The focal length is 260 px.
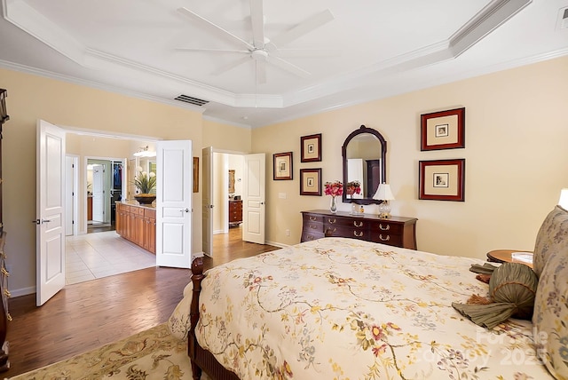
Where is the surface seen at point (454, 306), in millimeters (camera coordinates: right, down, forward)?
(708, 484, 1065)

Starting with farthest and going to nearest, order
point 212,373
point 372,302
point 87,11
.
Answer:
1. point 87,11
2. point 212,373
3. point 372,302

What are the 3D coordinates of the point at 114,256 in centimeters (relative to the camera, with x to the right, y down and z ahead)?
(-314, 122, 475)

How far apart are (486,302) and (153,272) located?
4.09 meters

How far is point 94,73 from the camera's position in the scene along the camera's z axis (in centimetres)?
315

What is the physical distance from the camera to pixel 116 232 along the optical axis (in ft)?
21.9

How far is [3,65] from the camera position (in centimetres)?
286

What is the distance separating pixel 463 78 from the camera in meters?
3.14

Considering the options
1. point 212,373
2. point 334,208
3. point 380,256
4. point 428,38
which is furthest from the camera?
point 334,208

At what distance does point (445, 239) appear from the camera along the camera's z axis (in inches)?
129

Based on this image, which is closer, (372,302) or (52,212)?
(372,302)

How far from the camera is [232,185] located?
8547 millimetres

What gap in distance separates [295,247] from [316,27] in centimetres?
184

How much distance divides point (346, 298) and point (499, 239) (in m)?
2.78

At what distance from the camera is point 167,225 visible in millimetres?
4148

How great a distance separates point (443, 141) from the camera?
10.7 ft

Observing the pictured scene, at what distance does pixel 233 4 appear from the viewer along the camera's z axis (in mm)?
2213

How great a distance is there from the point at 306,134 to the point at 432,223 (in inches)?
102

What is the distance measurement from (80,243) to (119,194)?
3.10 m

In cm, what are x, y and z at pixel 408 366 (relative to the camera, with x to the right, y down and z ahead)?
(39, 55, 81)

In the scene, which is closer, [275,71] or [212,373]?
[212,373]

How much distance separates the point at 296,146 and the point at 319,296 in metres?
4.06

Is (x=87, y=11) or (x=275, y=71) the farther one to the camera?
(x=275, y=71)
